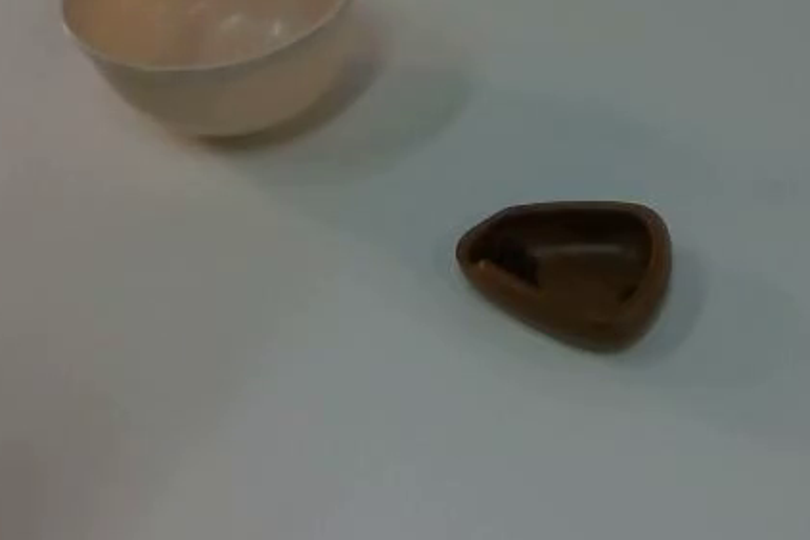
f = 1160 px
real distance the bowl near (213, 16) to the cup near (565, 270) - 27 centimeters
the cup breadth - 9 centimeters
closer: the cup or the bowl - the cup
